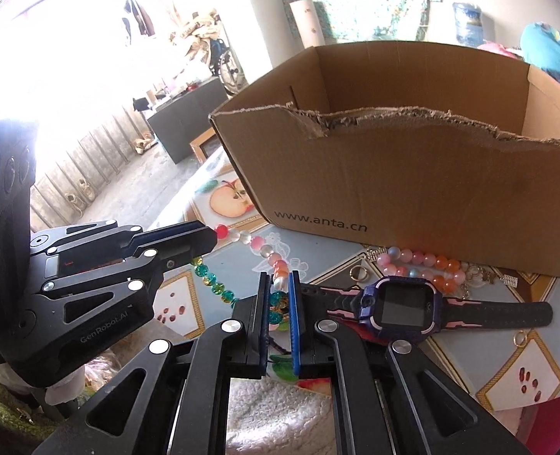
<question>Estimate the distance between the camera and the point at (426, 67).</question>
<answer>The depth is 20.3 cm.</answer>
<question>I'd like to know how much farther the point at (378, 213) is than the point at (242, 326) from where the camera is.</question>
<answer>My estimate is 6.3 cm.</answer>
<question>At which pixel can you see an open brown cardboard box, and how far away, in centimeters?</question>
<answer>(411, 199), 12.2 cm</answer>
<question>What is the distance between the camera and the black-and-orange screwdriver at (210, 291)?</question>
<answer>I'd need a view that shows the black-and-orange screwdriver, and this one doesn't.</answer>
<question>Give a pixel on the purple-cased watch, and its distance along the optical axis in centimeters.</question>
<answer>(403, 308), 12.8 cm</answer>
